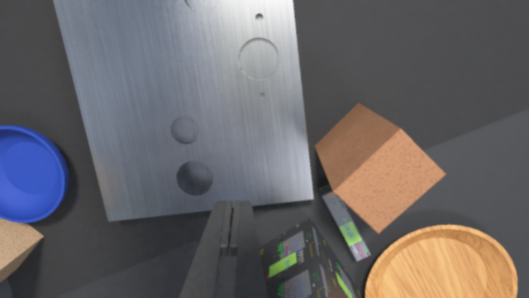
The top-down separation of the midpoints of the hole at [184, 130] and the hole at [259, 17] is 101 millimetres.
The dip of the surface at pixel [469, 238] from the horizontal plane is 41 deg.
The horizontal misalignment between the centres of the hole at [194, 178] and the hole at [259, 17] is 132 millimetres.
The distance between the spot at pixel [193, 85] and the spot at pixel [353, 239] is 181 millimetres.
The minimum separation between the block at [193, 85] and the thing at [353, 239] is 7 millimetres.
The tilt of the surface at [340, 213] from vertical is 90 deg.
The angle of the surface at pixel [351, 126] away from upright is 0 deg.
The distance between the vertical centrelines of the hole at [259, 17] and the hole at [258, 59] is 29 millimetres.
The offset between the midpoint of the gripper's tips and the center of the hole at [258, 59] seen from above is 48 millimetres.
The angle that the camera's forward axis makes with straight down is 14 deg.
